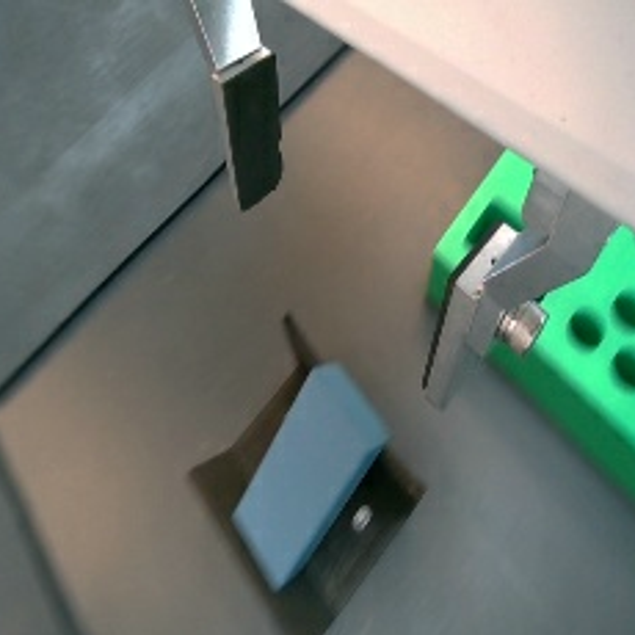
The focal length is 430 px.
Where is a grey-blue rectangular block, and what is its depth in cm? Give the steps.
Position in the image: (332, 434)
Opposite edges: (270, 453), (343, 502)
Apparent span = √((343 - 270)² + (502 - 453)²) = 88 px
Real span ≈ 5.2 cm
Distance = focal length · real span / apparent span = 430 · 5.2 / 88 = 25.4 cm
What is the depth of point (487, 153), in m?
0.39
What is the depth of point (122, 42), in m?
0.36
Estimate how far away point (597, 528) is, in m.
0.30
